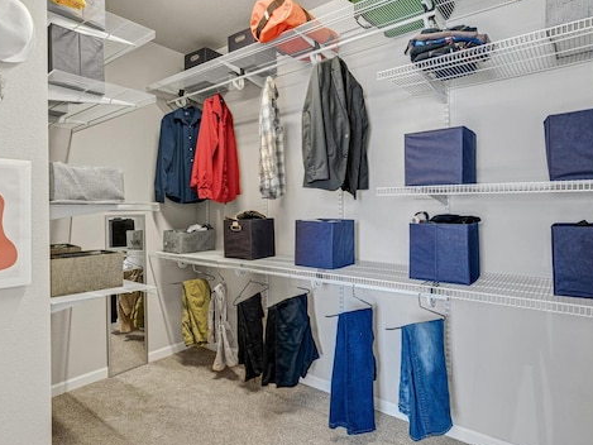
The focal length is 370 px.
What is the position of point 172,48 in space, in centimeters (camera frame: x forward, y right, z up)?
(309, -108, 151)

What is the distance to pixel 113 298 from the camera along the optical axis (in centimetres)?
277

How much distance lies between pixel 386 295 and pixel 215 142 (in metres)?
1.66

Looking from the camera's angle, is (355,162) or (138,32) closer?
(138,32)

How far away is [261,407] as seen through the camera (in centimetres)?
234

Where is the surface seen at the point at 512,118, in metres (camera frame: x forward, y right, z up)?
(1.94, 1.08, 0.53)

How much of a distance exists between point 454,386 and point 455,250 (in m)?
0.87

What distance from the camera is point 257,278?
2.98 metres

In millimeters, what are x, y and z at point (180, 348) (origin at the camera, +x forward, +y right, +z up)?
(3233, -1028, -1098)

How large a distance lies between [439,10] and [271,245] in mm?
1743

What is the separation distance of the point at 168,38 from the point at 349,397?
114 inches

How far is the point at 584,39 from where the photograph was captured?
1591 millimetres

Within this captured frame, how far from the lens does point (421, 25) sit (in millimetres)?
2101

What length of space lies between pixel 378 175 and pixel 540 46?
100 centimetres

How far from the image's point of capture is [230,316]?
316 cm

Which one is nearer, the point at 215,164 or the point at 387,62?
the point at 387,62

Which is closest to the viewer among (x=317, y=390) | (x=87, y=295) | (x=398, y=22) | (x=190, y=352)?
(x=87, y=295)

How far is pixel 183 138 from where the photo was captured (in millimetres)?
3001

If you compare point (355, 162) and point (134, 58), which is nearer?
point (355, 162)

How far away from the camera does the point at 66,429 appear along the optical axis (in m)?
2.06

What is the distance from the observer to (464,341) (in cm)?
213

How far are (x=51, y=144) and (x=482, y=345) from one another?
2913 mm

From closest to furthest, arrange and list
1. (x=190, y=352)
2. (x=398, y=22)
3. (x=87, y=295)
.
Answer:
(x=87, y=295) → (x=398, y=22) → (x=190, y=352)
